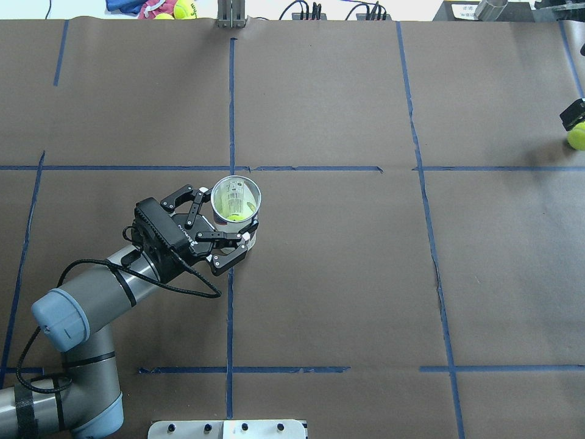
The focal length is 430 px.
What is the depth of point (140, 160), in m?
0.900
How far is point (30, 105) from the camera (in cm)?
94.2
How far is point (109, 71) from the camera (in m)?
0.983
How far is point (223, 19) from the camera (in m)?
1.008
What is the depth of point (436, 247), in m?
0.837
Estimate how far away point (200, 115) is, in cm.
94.3
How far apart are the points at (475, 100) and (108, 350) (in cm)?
92.4
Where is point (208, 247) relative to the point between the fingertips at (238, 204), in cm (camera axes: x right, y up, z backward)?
-4.4, -6.5, 5.9
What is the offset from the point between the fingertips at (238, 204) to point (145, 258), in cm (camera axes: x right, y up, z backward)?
-12.4, -7.6, 10.4
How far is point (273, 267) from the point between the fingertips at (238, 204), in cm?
19.6
